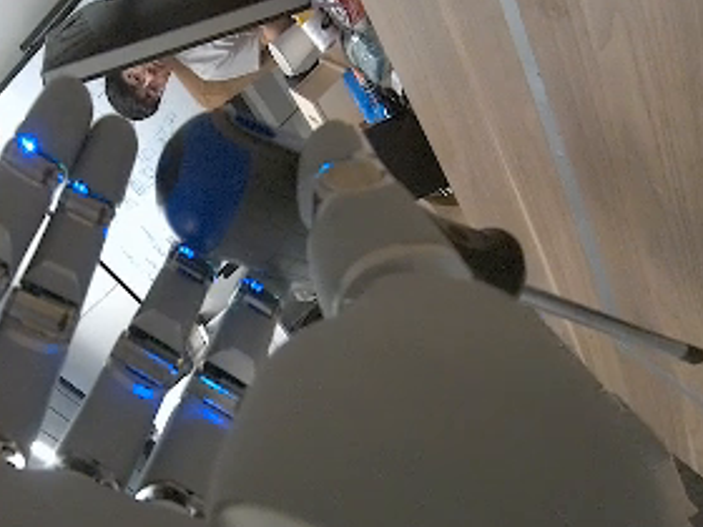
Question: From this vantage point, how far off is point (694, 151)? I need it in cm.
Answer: about 48.5 centimeters

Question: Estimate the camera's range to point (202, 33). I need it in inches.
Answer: about 29.5 inches

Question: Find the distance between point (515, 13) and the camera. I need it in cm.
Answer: about 53.1 centimeters

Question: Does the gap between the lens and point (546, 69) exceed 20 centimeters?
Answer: yes

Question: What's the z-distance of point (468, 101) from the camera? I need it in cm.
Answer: about 70.3 centimeters

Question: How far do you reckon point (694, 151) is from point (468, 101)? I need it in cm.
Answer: about 25.9 centimeters

